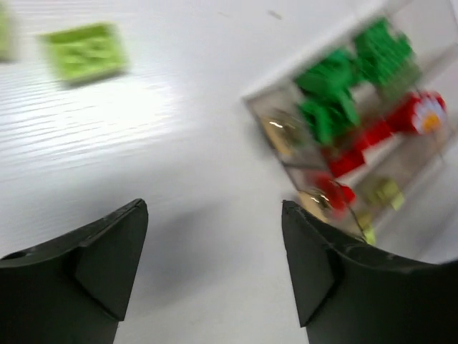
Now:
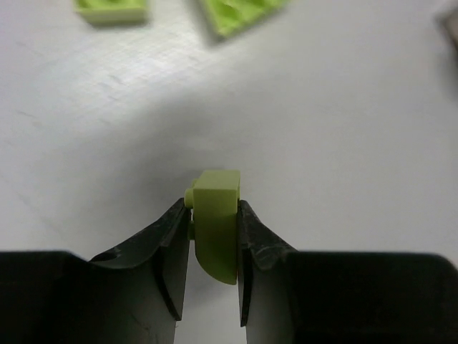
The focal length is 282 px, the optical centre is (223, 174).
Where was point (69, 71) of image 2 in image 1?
out of view
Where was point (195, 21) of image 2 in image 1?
[55, 69]
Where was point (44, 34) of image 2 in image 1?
out of view
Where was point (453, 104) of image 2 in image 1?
[262, 160]
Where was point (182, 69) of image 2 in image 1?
[39, 101]
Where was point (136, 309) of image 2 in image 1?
on the gripper
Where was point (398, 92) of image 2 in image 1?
[218, 144]
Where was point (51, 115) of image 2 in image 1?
out of view
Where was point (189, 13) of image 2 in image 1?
[50, 63]
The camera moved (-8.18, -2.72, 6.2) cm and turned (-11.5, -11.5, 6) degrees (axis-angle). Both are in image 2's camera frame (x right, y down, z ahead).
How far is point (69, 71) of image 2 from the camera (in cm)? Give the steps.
Match in image 1: out of view, so can't triangulate
Estimated depth ≈ 15.1 cm
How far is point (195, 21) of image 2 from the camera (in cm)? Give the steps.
Match in image 1: (55, 69)
Lens distortion: small
Corrected for the turn = (55, 69) rotated by (11.5, 11.5, -6) degrees = (101, 29)
Shift in x = 101 - 195 = -94 px
Pixels from centre = 101 - 223 = -122 px
Depth = (focal length · move right - pixels from centre · move ahead) / shift = (282 · (-8.18) - (-122) · 6.2) / (-94) = (-2306.76 - (-756.4)) / (-94) = -1550.36 / (-94) = 16.5 cm
